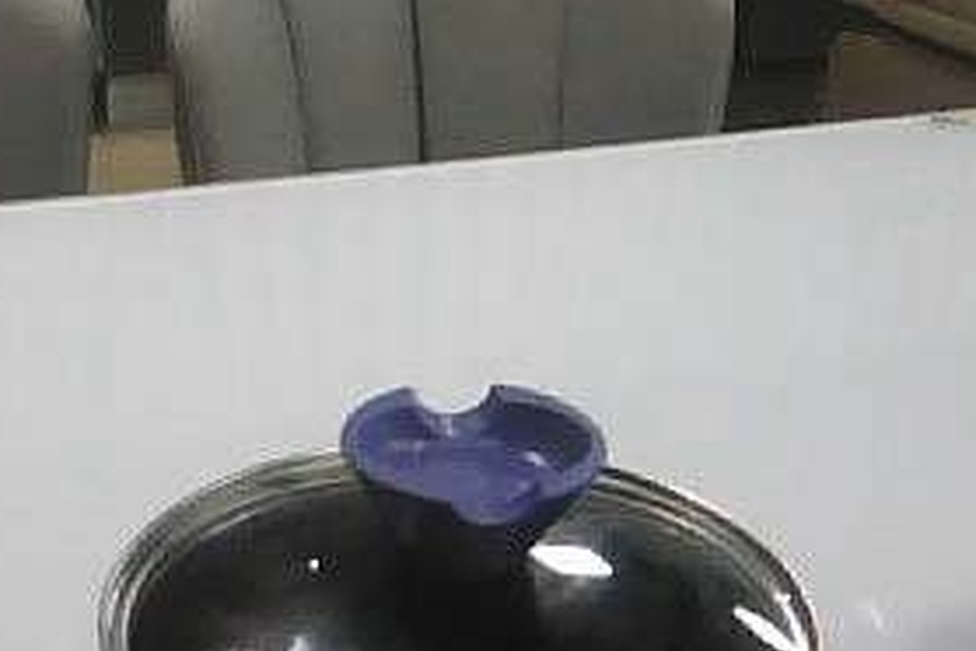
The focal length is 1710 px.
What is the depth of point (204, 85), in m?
1.278
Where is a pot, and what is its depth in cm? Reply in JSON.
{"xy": [439, 596], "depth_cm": 39.4}
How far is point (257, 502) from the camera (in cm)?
45.5
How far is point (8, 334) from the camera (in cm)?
76.0
